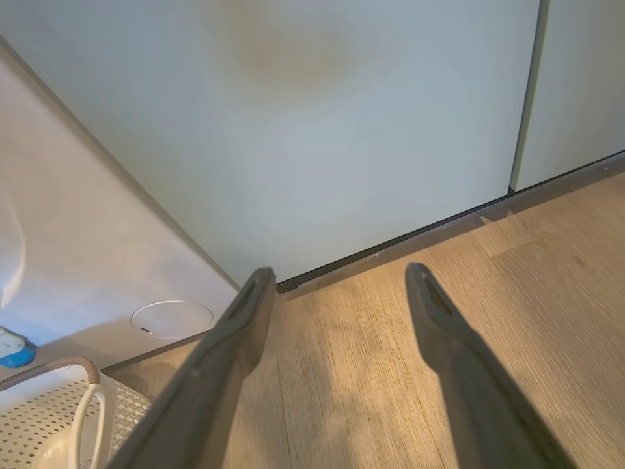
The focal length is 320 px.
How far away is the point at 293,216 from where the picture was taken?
38.4cm

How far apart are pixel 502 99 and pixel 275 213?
280 mm

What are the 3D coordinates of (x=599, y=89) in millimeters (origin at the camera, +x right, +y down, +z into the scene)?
(334, -170, 328)

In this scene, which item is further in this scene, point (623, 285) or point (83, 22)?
point (623, 285)

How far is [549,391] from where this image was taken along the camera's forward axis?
34.9cm

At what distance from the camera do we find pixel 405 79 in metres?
0.286

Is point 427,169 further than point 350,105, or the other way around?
point 427,169

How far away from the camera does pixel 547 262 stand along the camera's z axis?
1.454 feet

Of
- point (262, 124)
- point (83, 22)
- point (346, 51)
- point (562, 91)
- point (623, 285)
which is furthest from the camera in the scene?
point (623, 285)

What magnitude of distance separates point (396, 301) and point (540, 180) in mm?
275

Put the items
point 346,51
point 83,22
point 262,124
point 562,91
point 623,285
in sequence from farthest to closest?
point 623,285 → point 562,91 → point 262,124 → point 346,51 → point 83,22

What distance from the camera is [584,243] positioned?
44.0 cm

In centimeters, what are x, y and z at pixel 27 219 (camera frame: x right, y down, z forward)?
(-27.6, -1.4, 31.9)

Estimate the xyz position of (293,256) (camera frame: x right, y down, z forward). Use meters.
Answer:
(-0.025, 0.032, 0.440)

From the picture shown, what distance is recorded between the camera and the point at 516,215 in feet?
1.668

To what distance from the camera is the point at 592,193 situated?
48.6cm

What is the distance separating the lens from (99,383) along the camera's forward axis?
39.4cm

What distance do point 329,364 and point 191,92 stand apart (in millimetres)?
385

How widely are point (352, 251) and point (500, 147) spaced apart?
0.236 metres

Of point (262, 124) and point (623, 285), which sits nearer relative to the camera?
point (262, 124)

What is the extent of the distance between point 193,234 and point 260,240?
3.03 inches

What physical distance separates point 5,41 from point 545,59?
0.453m

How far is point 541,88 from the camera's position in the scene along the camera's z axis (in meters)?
0.316
